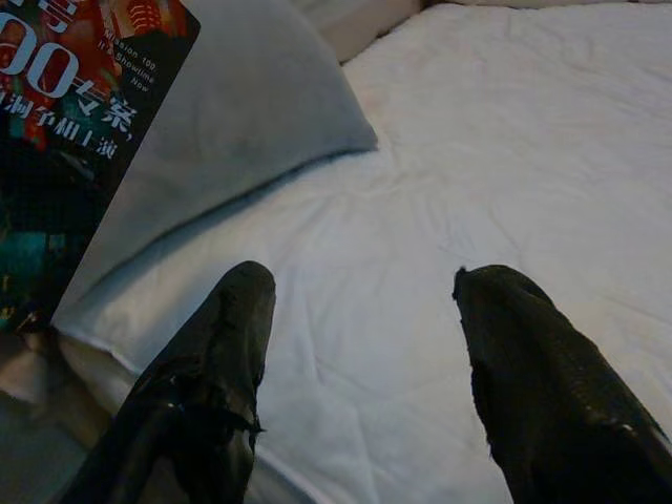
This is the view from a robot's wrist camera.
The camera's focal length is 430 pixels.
depth offset point [210, 93] relative to point [183, 349] (m)	0.321
distance from camera to point [361, 419] (m)	0.297
point [585, 96] compared to point [170, 202], nearer	point [170, 202]
